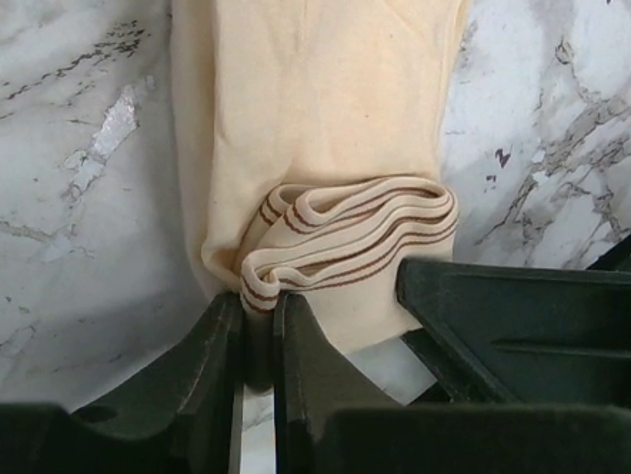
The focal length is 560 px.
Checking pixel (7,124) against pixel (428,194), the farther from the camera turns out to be pixel (428,194).
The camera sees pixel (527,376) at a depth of 0.170m.
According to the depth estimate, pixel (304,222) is 0.140m from the camera.
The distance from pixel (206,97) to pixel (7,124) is 0.041m.
